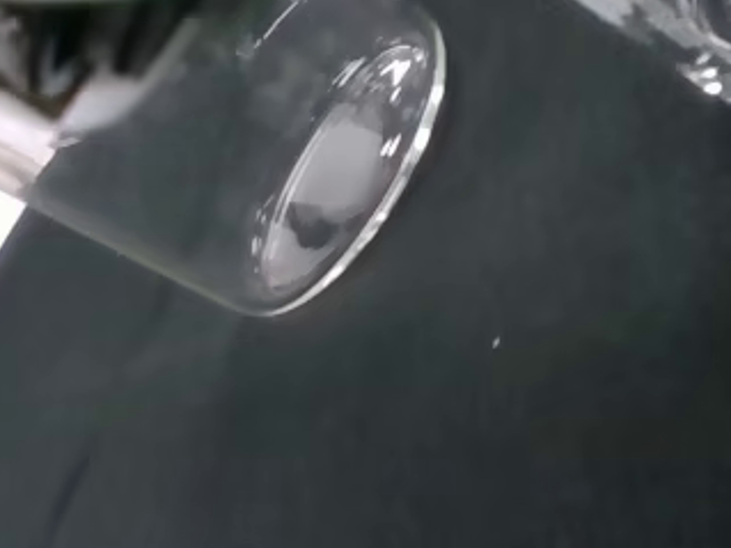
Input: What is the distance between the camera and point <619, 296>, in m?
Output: 0.153 metres
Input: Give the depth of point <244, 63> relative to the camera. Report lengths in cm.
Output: 22.3 centimetres
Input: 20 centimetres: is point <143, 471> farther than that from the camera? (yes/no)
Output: yes
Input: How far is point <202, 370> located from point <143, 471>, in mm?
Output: 22 millimetres
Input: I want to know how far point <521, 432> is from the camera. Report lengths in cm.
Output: 15.7 centimetres
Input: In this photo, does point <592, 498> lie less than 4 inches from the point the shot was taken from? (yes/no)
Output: no
